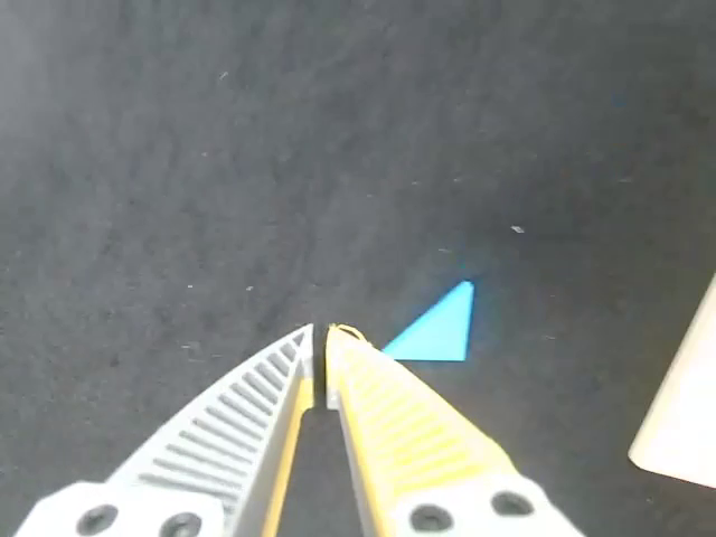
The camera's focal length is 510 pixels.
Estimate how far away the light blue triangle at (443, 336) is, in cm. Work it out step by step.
Real size ~ 2.6 cm
Edges: (424, 313), (464, 360)
Size in the image = sqrt((464 - 424)**2 + (360 - 313)**2) = 62 px
Distance from the camera = focal length * real size / size in the image = 510 * 2.6 / 62 = 21.4 cm
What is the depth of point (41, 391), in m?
0.227
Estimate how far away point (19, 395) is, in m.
0.228
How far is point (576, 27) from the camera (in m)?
0.186
